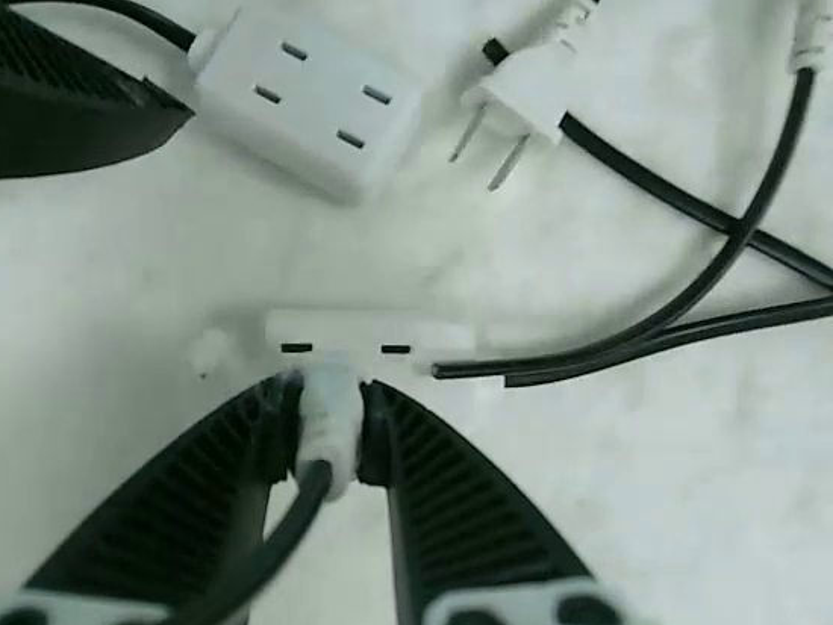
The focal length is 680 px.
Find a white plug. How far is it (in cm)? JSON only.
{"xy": [329, 442], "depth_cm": 11.7}
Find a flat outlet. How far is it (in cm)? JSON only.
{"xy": [364, 326], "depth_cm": 16.6}
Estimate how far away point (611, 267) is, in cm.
16.7
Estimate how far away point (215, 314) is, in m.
0.168
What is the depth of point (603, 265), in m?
0.167
